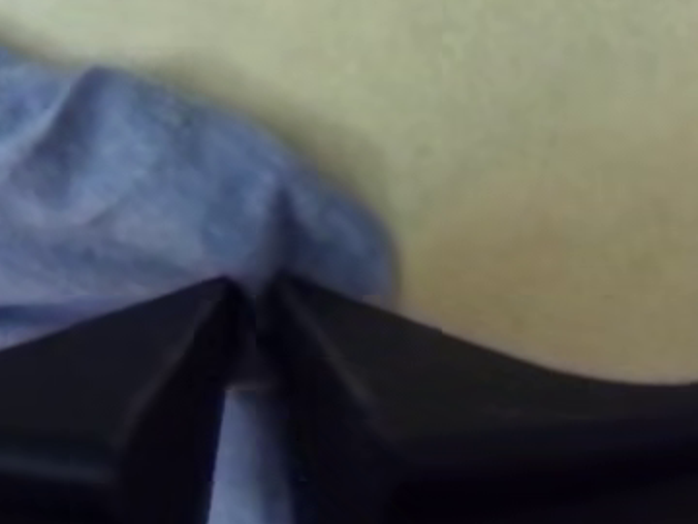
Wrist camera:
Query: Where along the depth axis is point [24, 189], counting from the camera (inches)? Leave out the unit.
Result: 4
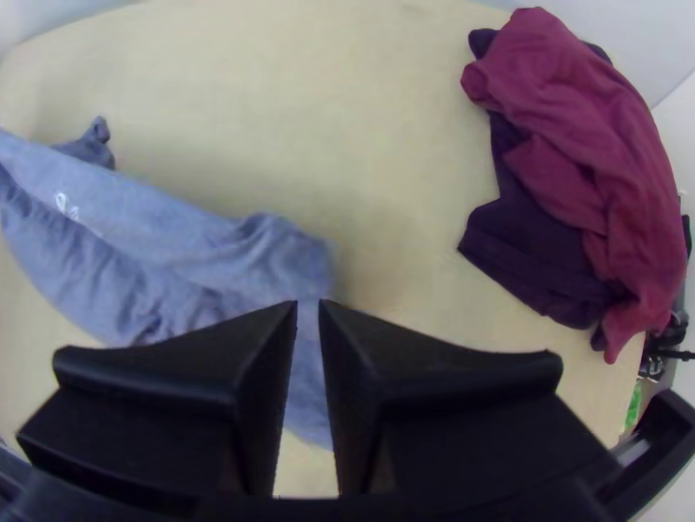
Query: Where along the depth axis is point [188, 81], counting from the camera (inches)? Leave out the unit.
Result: 11
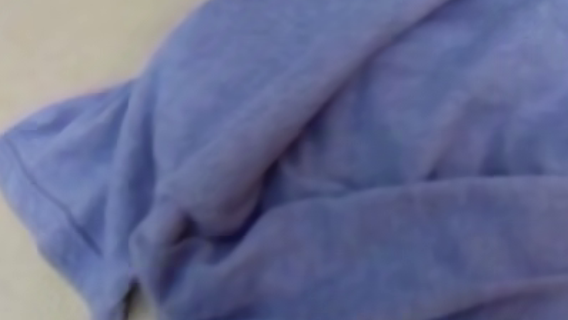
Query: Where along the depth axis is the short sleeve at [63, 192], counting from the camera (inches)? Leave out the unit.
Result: 10
